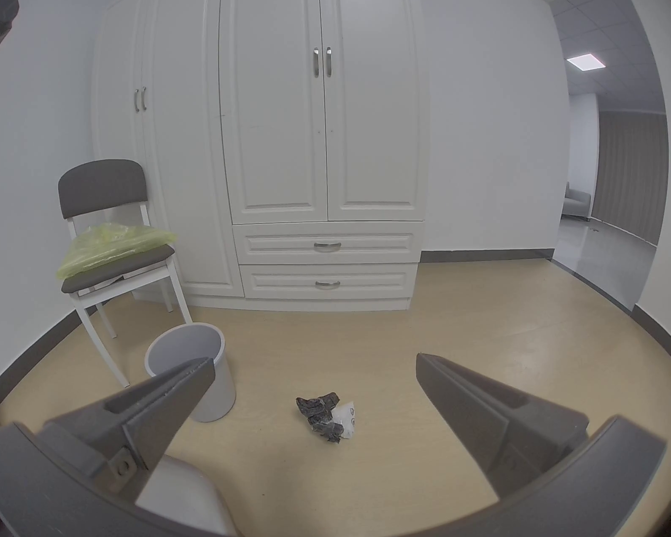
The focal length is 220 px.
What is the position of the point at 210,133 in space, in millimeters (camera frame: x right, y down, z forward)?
(-473, -517, 665)

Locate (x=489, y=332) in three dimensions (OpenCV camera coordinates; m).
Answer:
(0.707, 0.300, 0.893)

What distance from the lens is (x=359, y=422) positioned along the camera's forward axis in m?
0.572

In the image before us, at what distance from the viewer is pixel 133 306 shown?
38.07 inches

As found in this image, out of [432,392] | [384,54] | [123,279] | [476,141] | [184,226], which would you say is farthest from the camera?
[476,141]

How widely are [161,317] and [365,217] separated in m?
1.124

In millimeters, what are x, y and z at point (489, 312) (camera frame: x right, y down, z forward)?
(808, 237, 1025)

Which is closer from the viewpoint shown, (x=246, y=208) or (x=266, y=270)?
(x=246, y=208)

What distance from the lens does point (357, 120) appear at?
2.242 ft

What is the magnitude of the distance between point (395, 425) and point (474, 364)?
1.341ft

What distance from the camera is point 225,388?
52.5cm

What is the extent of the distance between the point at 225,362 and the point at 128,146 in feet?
3.391

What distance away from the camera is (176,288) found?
0.658 meters

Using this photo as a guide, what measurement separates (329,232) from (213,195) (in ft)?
1.655

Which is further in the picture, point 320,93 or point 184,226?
point 184,226

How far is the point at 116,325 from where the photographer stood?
79.7 cm

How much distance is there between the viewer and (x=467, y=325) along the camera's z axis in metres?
0.948

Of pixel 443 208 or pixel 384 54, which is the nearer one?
pixel 384 54

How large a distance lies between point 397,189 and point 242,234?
651 millimetres

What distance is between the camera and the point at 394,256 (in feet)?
3.027

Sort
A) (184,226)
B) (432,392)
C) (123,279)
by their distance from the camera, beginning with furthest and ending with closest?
(184,226), (123,279), (432,392)

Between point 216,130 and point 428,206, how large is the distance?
51.75 inches

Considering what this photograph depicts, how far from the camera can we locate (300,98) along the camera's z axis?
0.637 metres
